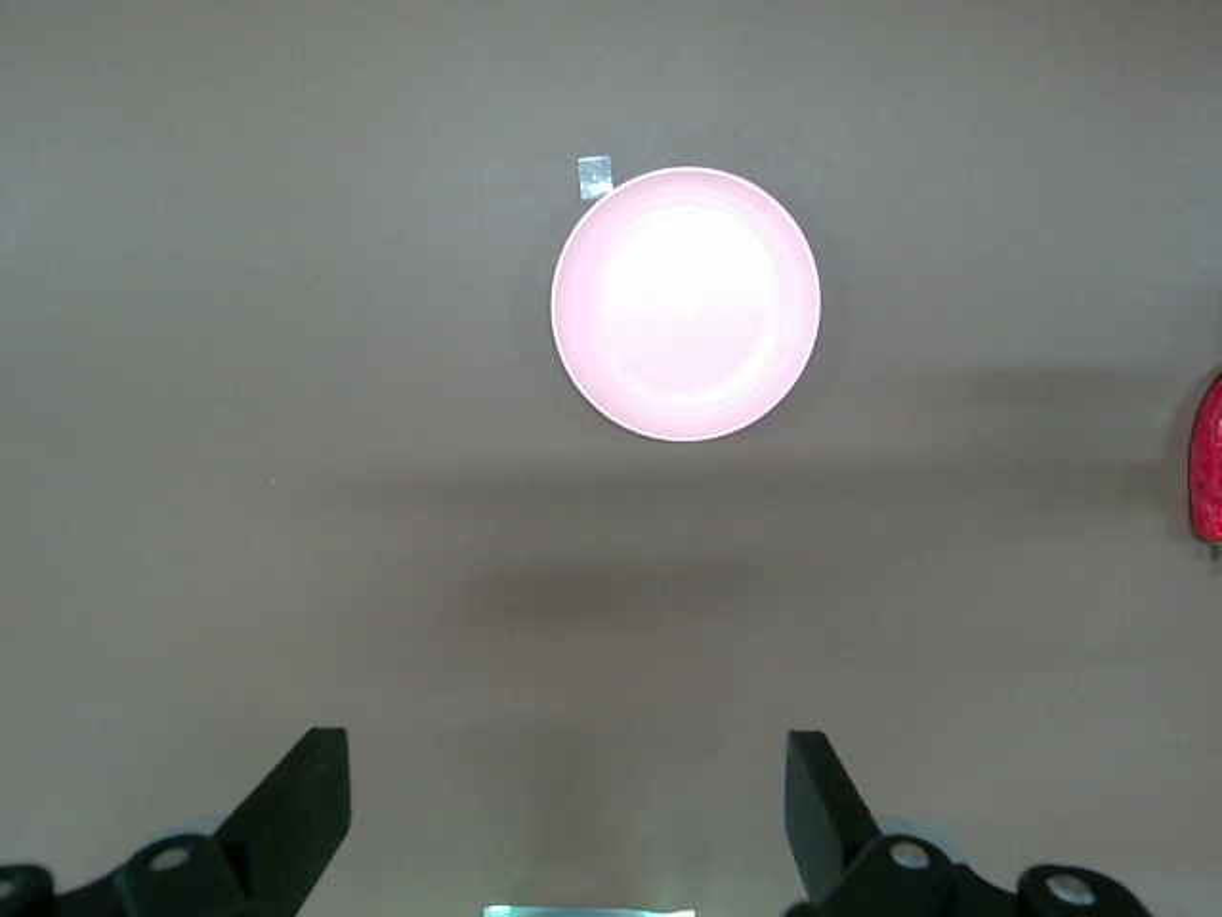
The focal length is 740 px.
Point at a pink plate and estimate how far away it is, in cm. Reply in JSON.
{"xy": [686, 302], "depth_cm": 56.0}
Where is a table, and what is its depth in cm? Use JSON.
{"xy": [566, 801], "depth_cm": 65.4}
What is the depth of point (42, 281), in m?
0.560
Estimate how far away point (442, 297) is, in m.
0.563
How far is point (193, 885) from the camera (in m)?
0.097
